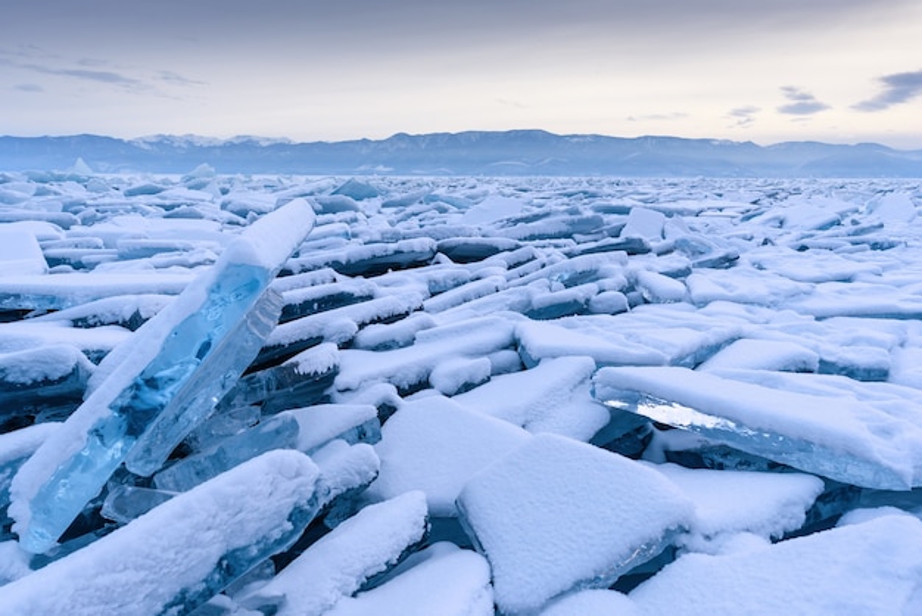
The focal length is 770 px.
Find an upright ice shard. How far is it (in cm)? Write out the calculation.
Pixel: (161, 379)
Edge pixels: (19, 535), (311, 211)
Size in the image = sqrt((311 - 19)**2 + (535 - 211)**2) = 436 px
Real size ~ 125.0 cm
Depth = focal length * real size / size in the image = 770 * 125.0 / 436 = 220.8 cm
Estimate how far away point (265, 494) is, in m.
2.057
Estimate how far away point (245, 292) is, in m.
2.235
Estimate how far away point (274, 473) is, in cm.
210.0
